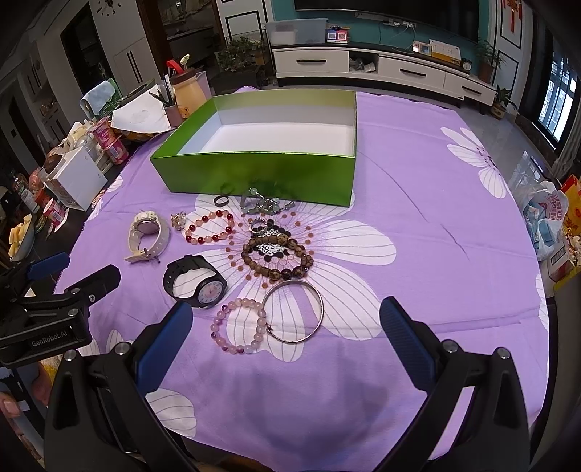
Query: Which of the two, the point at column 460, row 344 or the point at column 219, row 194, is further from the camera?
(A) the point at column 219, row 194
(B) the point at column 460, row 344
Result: A
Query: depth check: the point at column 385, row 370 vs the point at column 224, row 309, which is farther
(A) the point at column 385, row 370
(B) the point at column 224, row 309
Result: B
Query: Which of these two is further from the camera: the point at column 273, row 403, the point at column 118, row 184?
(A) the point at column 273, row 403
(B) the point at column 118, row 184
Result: B
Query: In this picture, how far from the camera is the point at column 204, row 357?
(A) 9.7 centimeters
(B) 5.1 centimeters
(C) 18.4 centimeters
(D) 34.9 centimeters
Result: C
